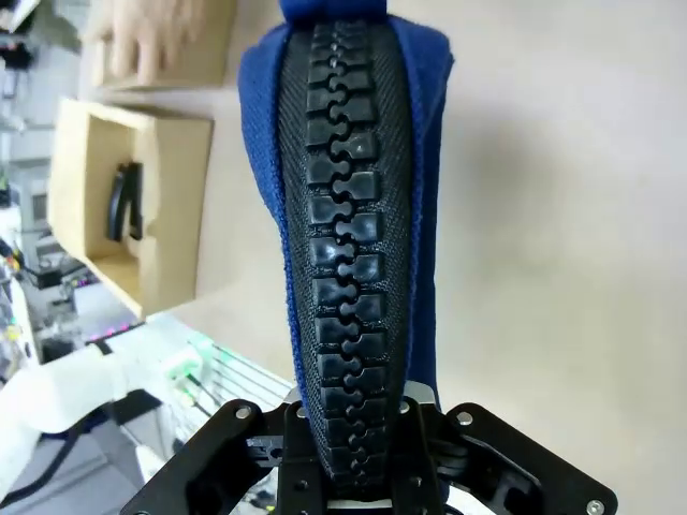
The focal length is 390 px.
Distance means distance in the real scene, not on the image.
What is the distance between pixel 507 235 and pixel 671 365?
178 millimetres

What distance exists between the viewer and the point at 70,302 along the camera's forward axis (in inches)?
74.36

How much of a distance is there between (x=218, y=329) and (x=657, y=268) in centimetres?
48.5

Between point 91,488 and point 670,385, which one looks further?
point 91,488

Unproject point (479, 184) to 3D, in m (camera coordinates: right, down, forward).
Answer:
(0.104, -0.063, 0.285)

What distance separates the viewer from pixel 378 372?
77 mm

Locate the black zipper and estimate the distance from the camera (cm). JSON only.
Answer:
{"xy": [346, 214], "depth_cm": 6.9}

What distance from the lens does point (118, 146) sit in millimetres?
488

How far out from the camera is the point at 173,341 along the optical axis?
0.724 meters

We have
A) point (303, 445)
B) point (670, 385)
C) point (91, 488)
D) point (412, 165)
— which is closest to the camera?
point (412, 165)

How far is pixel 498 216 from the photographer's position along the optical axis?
28.2 cm

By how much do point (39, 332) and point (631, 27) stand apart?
242.0cm

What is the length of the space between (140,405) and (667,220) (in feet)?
7.849

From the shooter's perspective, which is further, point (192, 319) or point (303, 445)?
point (192, 319)

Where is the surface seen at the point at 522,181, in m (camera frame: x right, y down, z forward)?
(0.133, -0.063, 0.266)

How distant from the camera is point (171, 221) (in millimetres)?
417

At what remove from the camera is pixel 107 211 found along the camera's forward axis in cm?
51.2

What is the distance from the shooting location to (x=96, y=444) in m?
3.256
